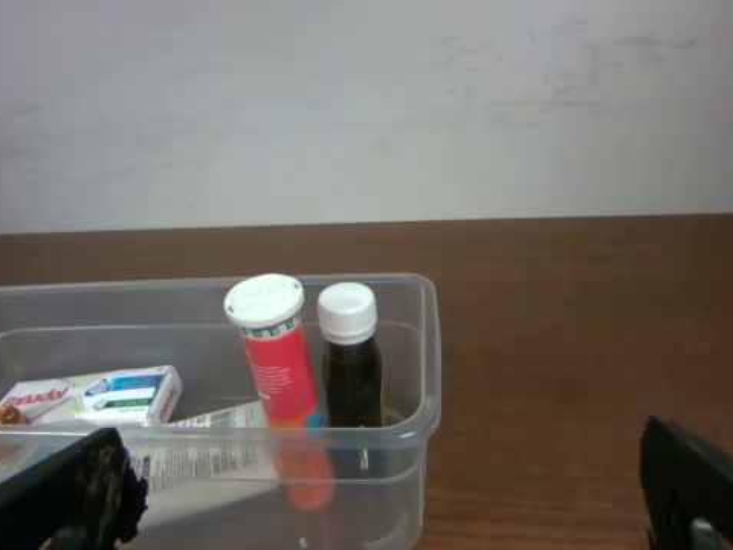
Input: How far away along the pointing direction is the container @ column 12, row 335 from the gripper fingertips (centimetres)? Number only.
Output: 24
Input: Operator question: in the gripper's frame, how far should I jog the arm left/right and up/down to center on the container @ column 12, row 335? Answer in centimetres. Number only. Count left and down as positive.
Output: 26, 12
